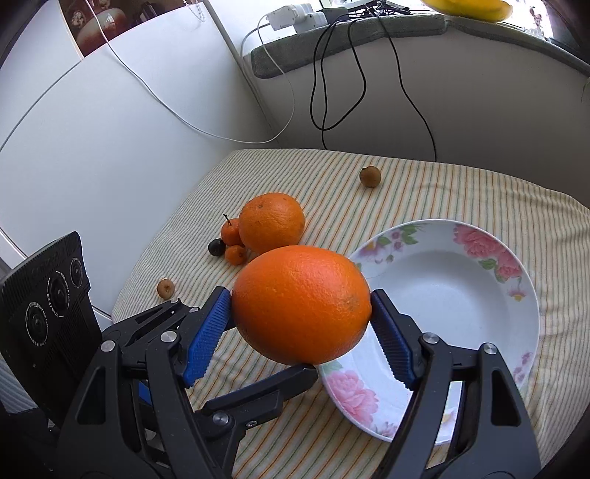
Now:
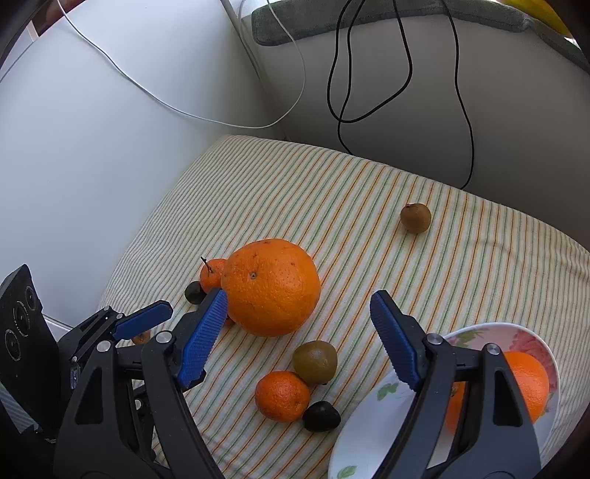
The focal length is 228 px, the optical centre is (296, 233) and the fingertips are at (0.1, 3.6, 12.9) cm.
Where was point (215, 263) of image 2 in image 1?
[233, 220]
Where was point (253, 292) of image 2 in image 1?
[260, 214]
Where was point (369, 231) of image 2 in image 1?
[339, 190]
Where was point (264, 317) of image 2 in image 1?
[267, 229]
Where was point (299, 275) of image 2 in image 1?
[288, 204]
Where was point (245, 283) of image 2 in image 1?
[255, 211]
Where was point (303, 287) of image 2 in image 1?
[292, 210]
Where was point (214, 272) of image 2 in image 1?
[232, 224]
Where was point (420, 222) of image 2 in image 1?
[373, 176]
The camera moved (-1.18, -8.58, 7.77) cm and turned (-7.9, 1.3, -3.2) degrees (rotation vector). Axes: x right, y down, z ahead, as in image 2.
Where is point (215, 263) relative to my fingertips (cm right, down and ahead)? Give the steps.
Match in image 1: (233, 220)
Lens distortion: small
Corrected for the turn = (233, 220) rotated by (7.9, -1.3, 3.2) degrees = (228, 184)
Shift in y = 184 - 263 = -79 px
Pixels from centre = 184 - 233 = -49 px
Depth = (focal length * move down - pixels from centre * move ahead) / shift = (228 * (-8.58) - (-49) * 7.77) / (-79) = (-1956.24 - (-380.73)) / (-79) = -1575.51 / (-79) = 19.9 cm
Right of the camera ≈ -7.4 cm
Down from the camera ≈ 2.8 cm
Offset = (right, down, depth) - fingertips = (-7.4, 2.8, 19.9) - (0.1, 3.6, 12.9) = (-7.5, -0.8, 7.0) cm
Would closing now pinch that exact spot? no
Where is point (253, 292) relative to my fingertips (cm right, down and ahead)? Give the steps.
Match in image 1: (260, 214)
Lens distortion: small
Corrected for the turn = (260, 214) rotated by (7.9, -1.3, 3.2) degrees = (256, 179)
Shift in y = 179 - 292 = -113 px
Pixels from centre = 179 - 233 = -54 px
Depth = (focal length * move down - pixels from centre * move ahead) / shift = (228 * (-8.58) - (-54) * 7.77) / (-113) = (-1956.24 - (-419.58)) / (-113) = -1536.66 / (-113) = 13.6 cm
Right of the camera = (x - centre x) * depth / focal length = (253 - 296) * 13.6 / 228 = -2.6 cm
Down from the camera = (y - centre y) * depth / focal length = (292 - 233) * 13.6 / 228 = 3.5 cm
Offset = (right, down, depth) - fingertips = (-2.6, 3.5, 13.6) - (0.1, 3.6, 12.9) = (-2.7, -0.1, 0.7) cm
Would closing now pinch that exact spot? maybe
